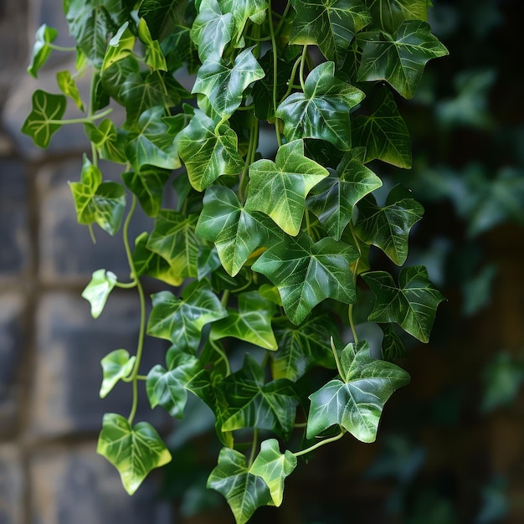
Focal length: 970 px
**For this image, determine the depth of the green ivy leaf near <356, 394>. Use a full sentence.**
The picture puts the green ivy leaf near <356, 394> at a depth of 0.558 meters.

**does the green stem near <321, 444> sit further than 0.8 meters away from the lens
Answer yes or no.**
no

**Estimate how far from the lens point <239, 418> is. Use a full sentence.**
Seen from the camera, point <239, 418> lies at a depth of 0.623 meters.

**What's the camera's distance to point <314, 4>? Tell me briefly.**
The picture puts point <314, 4> at a depth of 0.558 meters.

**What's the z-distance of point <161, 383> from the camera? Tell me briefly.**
Point <161, 383> appears at a camera distance of 0.650 meters.

